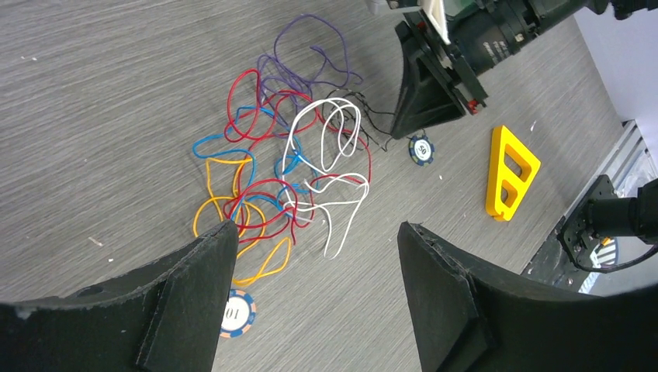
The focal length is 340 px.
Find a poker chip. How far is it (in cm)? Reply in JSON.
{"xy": [240, 306], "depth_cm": 29.3}
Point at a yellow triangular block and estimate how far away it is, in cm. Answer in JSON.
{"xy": [506, 143], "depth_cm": 47.9}
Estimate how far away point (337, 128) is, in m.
0.366
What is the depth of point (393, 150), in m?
0.397
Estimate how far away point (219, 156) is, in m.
0.304
